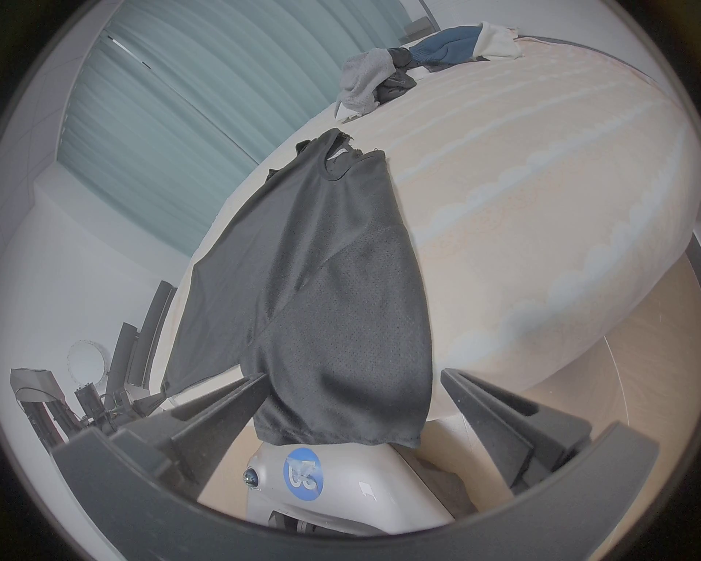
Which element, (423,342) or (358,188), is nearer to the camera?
(423,342)

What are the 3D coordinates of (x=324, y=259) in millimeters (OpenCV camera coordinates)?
(-22, -18, 159)

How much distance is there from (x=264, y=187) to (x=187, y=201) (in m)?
1.958

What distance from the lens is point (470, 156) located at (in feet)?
0.406

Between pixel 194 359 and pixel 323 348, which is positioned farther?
pixel 194 359

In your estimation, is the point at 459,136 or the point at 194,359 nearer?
the point at 459,136

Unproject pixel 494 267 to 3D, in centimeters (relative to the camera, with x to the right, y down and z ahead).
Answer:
(7.6, -0.7, 8.5)

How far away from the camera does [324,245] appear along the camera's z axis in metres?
0.167

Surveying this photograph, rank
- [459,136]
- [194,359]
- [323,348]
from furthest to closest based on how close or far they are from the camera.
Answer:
[194,359]
[459,136]
[323,348]

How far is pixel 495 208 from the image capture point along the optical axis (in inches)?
3.76

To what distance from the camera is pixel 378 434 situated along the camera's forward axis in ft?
0.301

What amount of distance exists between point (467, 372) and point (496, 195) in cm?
10.9

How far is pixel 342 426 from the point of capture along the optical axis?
0.336 ft

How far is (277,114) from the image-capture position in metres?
1.115

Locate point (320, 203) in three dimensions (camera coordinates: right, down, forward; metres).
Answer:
(-0.035, -0.091, 0.212)

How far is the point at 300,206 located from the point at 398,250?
175 millimetres

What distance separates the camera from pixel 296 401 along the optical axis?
11.9 centimetres

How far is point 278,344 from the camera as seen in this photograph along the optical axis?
14.1 centimetres

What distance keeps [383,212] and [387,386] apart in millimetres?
121

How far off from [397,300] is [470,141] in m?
0.166

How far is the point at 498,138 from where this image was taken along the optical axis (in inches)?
4.47

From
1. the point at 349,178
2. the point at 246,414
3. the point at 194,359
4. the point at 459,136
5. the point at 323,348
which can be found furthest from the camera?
the point at 194,359

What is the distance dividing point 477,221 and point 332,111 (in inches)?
35.38
